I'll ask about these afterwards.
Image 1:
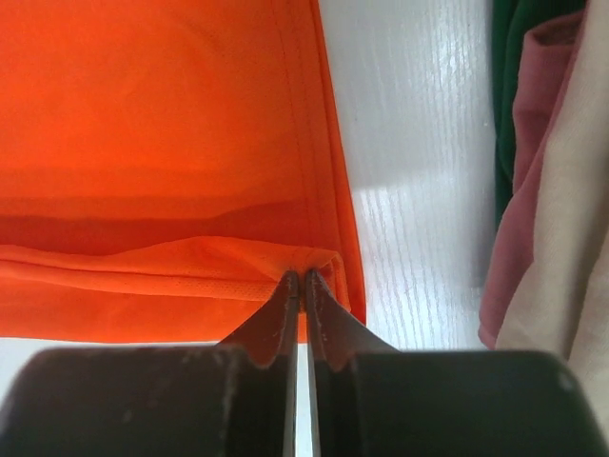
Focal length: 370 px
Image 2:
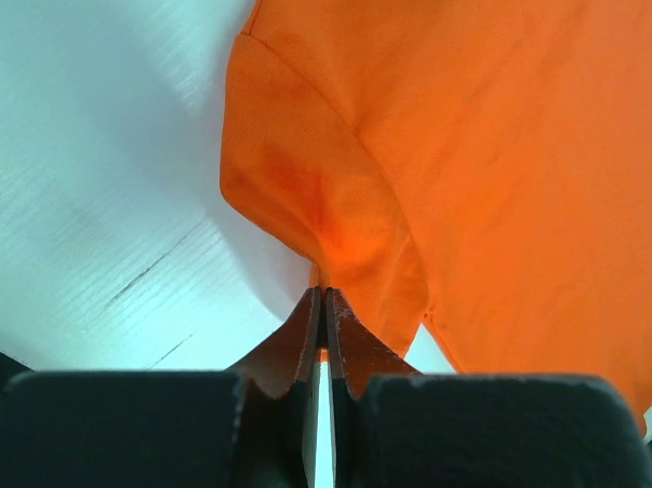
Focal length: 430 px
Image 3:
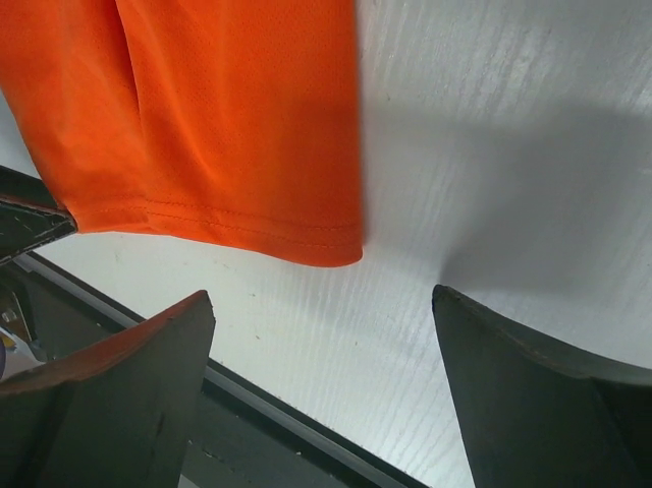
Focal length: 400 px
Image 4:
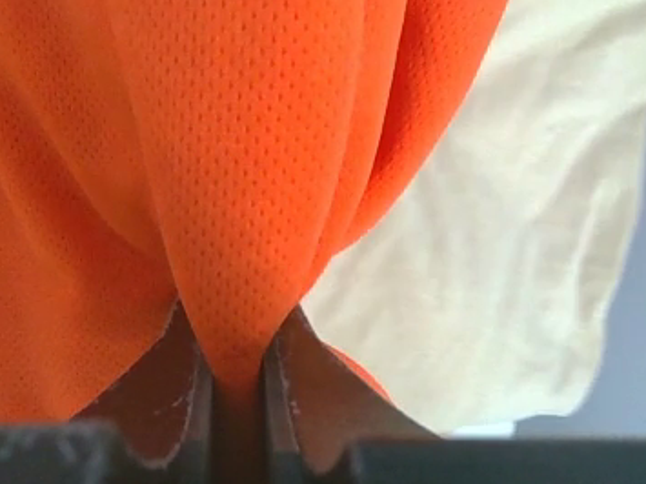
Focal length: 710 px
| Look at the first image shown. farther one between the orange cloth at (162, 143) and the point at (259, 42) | The orange cloth at (162, 143) |
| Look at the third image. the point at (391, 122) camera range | 13.8 cm |
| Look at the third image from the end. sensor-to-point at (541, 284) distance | 30.0 cm |
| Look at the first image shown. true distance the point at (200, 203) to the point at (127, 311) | 7.8 cm |
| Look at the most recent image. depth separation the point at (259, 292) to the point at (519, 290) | 24.8 cm |
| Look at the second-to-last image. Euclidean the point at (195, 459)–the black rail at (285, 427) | 12.0 cm |
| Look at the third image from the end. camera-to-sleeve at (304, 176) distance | 19.0 cm |
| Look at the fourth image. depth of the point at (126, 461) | 3.9 cm |
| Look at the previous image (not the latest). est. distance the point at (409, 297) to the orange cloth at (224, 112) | 10.6 cm |
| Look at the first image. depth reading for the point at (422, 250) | 18.8 cm |
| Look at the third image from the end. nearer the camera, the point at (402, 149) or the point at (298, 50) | The point at (298, 50) |
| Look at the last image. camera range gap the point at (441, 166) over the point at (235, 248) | 23.6 cm |
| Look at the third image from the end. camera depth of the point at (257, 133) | 17.9 cm |
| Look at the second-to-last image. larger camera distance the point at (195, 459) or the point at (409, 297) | The point at (195, 459) |
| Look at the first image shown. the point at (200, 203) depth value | 18.2 cm |
